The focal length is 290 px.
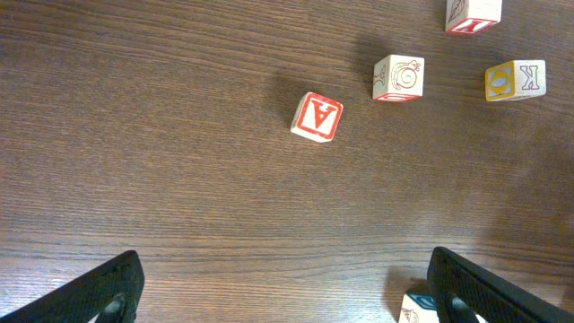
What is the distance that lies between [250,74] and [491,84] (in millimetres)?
221

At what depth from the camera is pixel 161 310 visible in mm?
239

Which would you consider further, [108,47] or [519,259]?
[519,259]

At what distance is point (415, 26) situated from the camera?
0.879 feet

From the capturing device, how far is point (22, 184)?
224 millimetres

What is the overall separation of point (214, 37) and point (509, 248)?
0.34m

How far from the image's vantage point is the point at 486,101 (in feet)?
0.91

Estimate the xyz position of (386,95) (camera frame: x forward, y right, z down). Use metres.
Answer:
(0.240, 0.082, -0.055)

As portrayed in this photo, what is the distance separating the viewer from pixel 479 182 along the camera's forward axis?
0.910ft

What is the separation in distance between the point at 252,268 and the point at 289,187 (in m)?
0.08

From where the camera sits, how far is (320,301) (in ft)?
0.84

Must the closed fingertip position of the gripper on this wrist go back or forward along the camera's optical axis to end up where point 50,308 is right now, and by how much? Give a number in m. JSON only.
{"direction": "back", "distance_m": 0.035}

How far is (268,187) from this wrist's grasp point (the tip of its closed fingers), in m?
0.16

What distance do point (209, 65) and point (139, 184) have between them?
11.4 cm

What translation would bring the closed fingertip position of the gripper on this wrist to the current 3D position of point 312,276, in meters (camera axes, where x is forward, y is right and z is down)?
(0.161, 0.024, 0.067)

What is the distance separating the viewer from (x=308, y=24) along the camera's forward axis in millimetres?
254

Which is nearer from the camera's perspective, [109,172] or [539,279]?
[109,172]

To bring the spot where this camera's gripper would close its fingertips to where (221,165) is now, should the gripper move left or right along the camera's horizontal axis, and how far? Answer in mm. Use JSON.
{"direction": "left", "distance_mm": 54}

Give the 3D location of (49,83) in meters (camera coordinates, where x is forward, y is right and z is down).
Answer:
(0.226, -0.186, -0.061)

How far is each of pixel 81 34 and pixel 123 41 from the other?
0.105ft

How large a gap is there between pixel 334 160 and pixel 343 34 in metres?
0.11

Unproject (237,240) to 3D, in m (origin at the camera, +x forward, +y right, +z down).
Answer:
(0.247, -0.042, 0.067)

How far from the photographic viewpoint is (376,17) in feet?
0.86

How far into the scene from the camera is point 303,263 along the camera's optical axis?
25.5 cm
